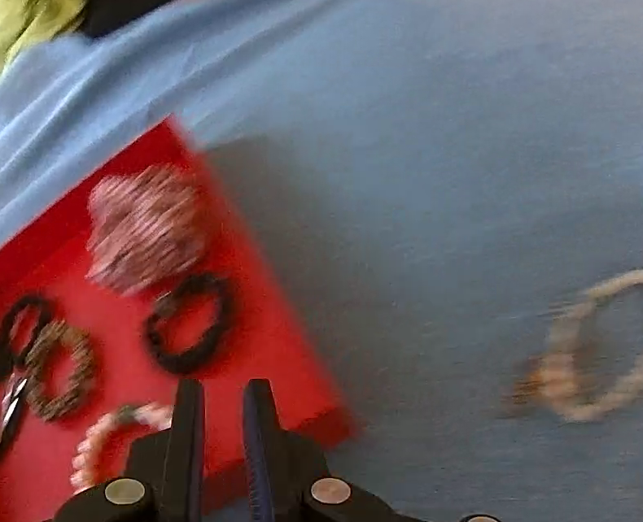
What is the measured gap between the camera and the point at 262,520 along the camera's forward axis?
2.84 inches

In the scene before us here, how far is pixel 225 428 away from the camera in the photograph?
211 millimetres

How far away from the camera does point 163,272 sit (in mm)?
262

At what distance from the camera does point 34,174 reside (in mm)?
416

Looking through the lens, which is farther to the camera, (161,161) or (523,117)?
(161,161)

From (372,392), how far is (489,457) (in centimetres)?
5.6

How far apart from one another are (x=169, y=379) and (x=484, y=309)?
15.2 cm

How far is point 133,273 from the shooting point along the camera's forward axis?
257 mm

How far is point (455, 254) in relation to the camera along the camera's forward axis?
0.718 feet

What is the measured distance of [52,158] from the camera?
0.416m

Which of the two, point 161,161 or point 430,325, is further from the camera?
point 161,161

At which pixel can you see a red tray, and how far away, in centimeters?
(281, 354), 22.3 centimeters

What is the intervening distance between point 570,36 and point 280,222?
0.708 feet

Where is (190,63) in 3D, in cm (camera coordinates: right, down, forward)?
(-11.5, -18.3, 42.3)

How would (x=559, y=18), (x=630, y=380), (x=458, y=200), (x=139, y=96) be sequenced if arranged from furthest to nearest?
(x=139, y=96) > (x=559, y=18) > (x=458, y=200) > (x=630, y=380)

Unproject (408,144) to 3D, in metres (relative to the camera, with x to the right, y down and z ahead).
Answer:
(0.049, -0.063, 0.266)

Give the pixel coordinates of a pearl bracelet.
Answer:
[610, 345]

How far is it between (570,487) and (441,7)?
0.314 m

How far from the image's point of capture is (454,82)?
278 mm
